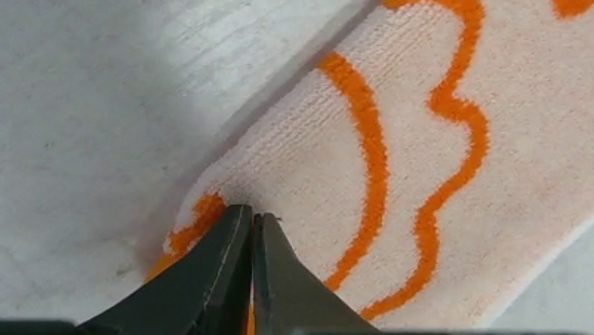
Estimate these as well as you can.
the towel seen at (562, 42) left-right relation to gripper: Right
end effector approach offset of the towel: 4.7 centimeters
